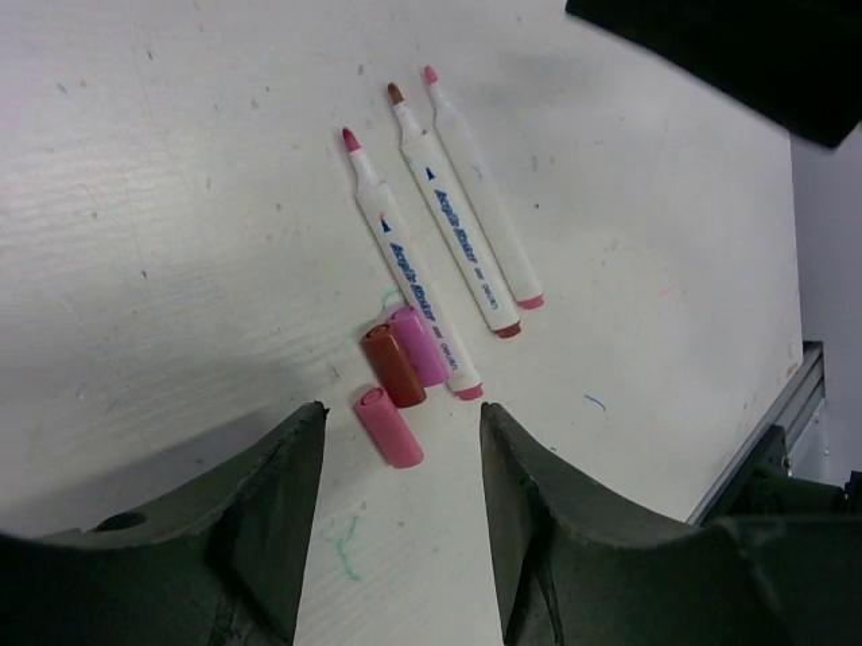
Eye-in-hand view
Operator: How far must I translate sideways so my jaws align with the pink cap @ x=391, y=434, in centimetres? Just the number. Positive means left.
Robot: +0.9
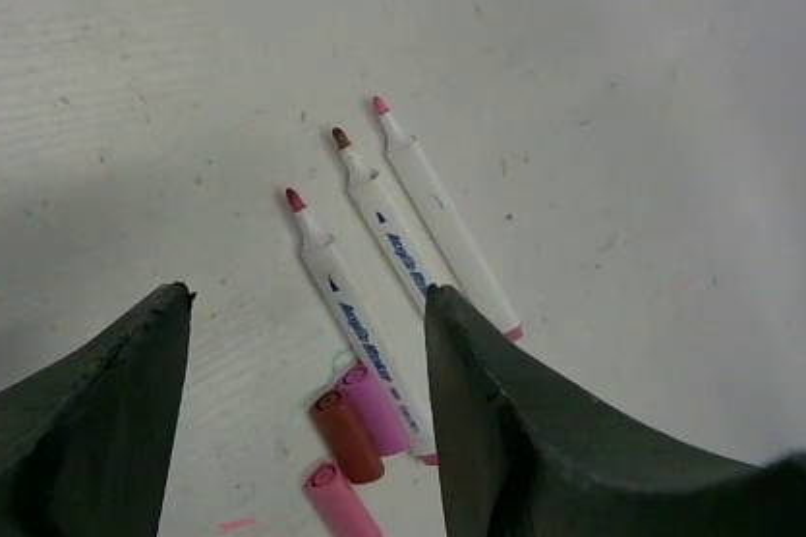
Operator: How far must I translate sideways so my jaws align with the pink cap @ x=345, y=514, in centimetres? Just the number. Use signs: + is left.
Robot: -0.3
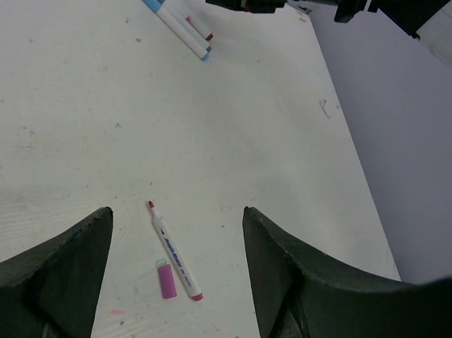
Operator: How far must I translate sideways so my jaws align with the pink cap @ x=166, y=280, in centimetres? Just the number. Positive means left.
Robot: +2.3
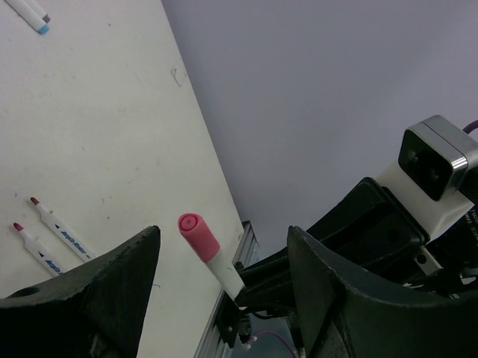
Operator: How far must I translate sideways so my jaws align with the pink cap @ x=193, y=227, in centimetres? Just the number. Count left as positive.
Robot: +1.7
